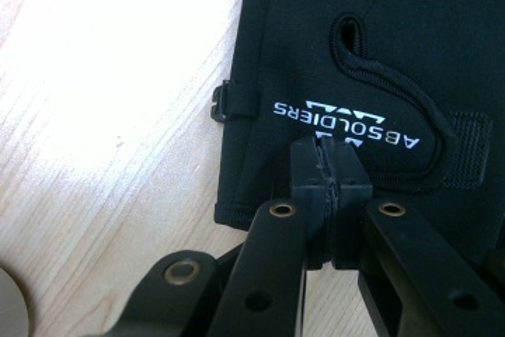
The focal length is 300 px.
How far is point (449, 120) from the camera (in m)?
0.100
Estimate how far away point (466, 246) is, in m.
0.104
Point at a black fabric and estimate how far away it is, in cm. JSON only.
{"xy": [399, 76], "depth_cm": 9.8}
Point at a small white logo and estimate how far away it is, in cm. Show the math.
Location: (333, 120)
Opposite edges: (274, 109), (418, 142)
Span in pixels = √((418 - 274)² + (142 - 109)²) = 148 px
Physical span ≈ 4.8 cm
Distance = focal length × physical span / span in pixels = 300 × 4.8 / 148 = 9.7 cm
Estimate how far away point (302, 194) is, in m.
0.080
